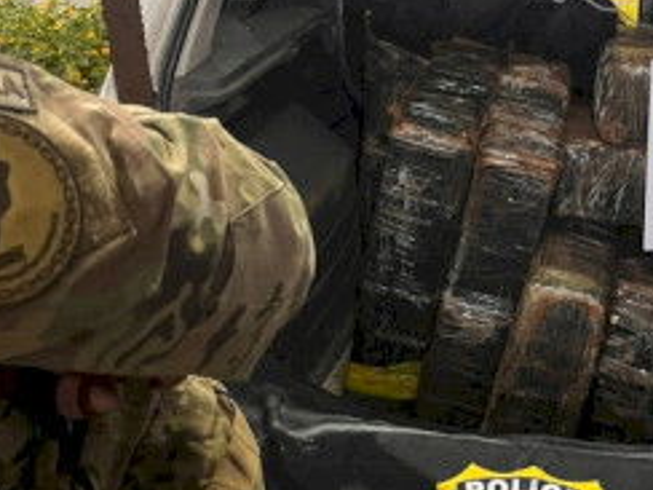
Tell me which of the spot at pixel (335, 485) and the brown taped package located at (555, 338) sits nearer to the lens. the spot at pixel (335, 485)
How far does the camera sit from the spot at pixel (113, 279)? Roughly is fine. 1.1 m
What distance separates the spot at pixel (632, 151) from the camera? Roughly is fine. 2.1 m
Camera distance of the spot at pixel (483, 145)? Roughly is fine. 2.1 m
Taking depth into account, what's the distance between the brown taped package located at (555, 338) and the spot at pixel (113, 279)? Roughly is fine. 1.0 m
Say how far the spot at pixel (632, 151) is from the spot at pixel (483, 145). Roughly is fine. 0.2 m
